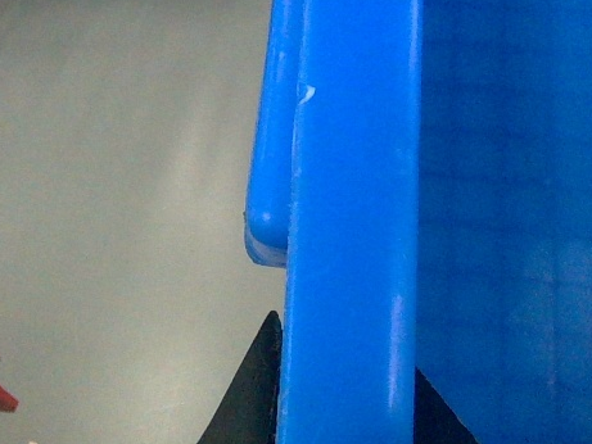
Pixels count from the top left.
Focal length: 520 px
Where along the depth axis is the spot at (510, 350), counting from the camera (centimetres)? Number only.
21.2
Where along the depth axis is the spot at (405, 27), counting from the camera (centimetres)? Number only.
6.9
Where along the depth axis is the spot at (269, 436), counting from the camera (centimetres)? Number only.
6.6
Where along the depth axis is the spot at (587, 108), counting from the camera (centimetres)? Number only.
23.1
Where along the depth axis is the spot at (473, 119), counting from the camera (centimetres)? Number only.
22.8
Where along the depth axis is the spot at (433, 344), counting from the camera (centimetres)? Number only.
21.8
